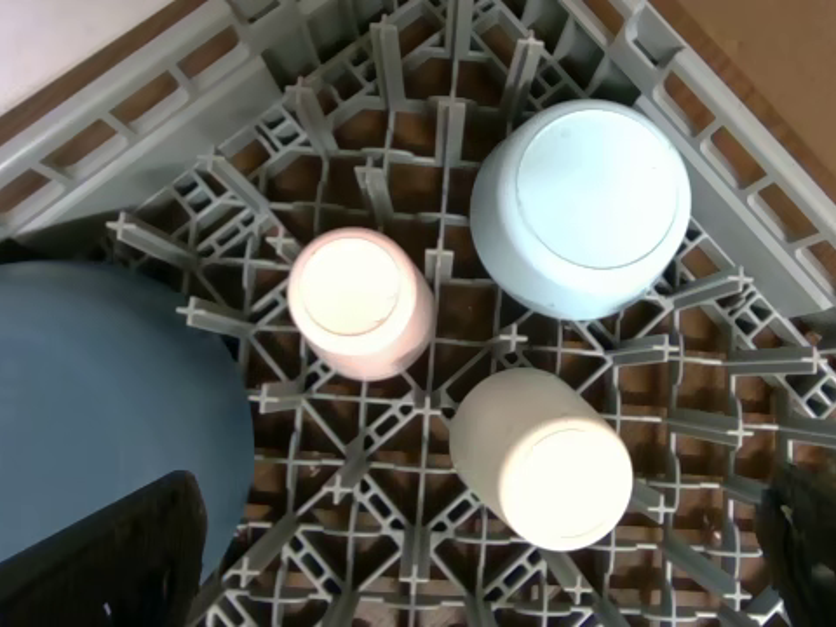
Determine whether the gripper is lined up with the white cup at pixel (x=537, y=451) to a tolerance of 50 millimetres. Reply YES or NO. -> NO
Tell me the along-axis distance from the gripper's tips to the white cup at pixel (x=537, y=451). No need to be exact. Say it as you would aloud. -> one hundred eleven millimetres
